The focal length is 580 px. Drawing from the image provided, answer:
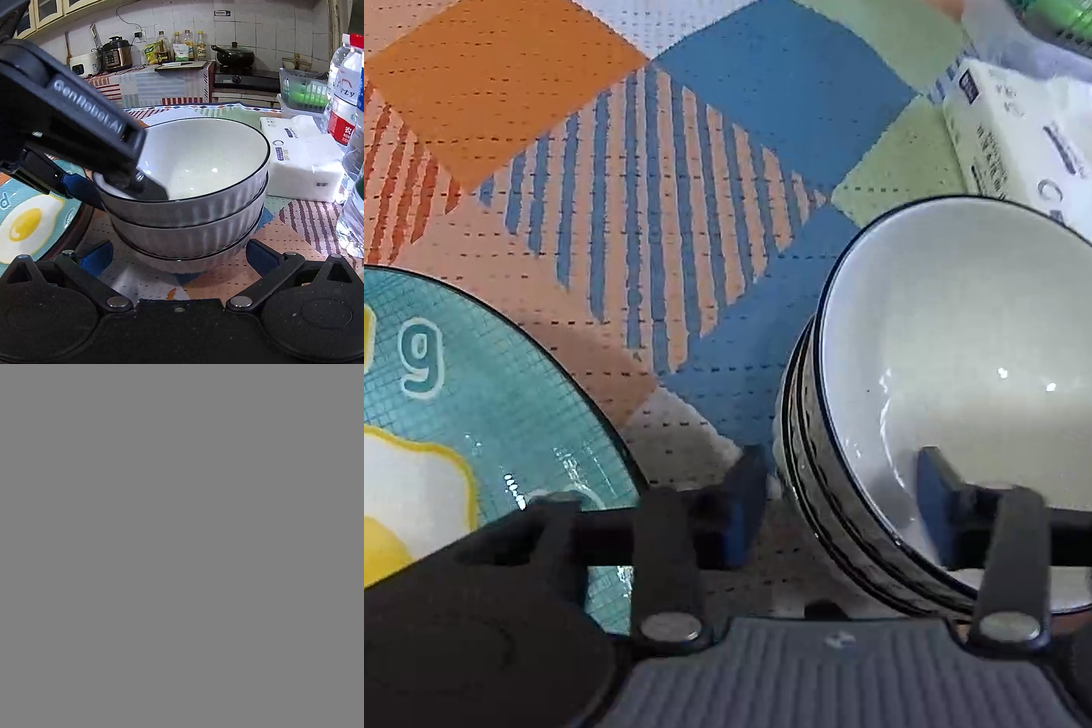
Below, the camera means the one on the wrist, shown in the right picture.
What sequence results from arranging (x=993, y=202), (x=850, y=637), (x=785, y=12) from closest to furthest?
1. (x=850, y=637)
2. (x=993, y=202)
3. (x=785, y=12)

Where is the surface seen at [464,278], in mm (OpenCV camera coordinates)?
(-105, -31, 209)

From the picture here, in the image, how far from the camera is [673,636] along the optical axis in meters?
0.063

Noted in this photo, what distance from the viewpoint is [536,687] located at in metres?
0.053

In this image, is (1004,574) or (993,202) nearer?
(1004,574)

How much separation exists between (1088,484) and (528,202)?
0.232m

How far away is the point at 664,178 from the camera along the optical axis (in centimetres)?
24.6

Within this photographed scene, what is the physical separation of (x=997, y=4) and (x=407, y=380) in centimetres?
39.7

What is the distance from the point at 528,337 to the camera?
0.514 feet

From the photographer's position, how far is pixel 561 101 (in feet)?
0.814

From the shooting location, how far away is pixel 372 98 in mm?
226

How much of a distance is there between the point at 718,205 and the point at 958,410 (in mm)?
140

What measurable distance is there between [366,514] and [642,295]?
5.18 inches

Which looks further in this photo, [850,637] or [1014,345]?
[1014,345]

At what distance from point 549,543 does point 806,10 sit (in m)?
0.350

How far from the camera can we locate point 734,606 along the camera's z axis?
187 mm

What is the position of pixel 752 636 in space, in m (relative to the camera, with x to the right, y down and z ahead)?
(0.002, 0.032, 0.062)

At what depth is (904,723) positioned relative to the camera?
4.7cm

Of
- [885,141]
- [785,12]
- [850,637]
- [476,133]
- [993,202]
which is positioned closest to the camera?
[850,637]

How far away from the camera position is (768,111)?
27.4cm

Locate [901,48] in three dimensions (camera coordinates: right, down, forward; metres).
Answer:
(0.107, -0.207, 0.324)

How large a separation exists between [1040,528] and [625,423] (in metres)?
0.152

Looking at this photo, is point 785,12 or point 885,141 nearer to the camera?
point 885,141
